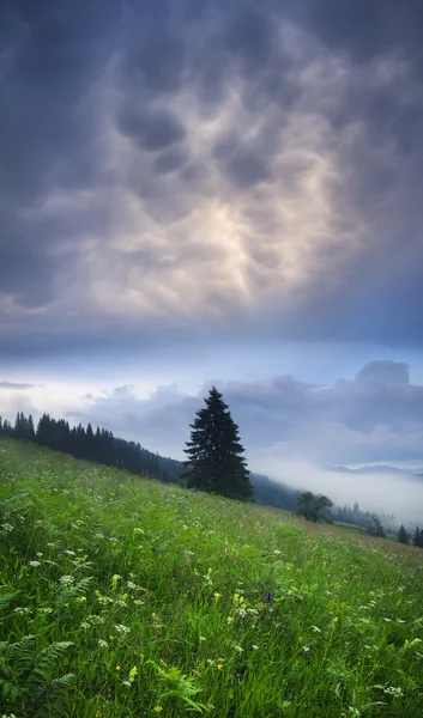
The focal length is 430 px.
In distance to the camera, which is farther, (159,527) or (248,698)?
(159,527)

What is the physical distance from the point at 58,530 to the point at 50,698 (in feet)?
9.68

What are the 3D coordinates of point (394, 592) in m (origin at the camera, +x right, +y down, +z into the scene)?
(4.42, 5.65, 10.41)

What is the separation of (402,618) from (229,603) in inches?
182

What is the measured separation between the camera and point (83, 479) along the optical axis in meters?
18.0

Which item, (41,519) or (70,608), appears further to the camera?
(41,519)

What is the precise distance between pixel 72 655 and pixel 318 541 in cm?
1277

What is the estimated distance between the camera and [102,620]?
182 inches

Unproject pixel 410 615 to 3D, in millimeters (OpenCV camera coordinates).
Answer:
(3930, 5079, 8523)

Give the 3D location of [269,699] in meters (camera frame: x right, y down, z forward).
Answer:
(0.56, 3.34, 4.23)

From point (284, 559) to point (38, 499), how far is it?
223 inches

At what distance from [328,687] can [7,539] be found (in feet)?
14.9

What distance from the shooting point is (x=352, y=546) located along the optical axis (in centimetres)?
1744

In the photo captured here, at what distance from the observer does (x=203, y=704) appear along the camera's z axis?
12.6 feet

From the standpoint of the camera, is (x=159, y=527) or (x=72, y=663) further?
(x=159, y=527)

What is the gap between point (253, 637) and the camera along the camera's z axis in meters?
5.20

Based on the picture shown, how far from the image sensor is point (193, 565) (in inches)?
274

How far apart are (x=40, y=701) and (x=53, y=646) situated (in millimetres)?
396

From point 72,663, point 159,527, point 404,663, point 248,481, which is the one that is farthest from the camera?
point 248,481

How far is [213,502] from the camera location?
65.4 feet

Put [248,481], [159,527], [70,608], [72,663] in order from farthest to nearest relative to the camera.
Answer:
[248,481] → [159,527] → [70,608] → [72,663]

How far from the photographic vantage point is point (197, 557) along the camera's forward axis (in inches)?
284

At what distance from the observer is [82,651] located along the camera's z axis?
4.15 meters
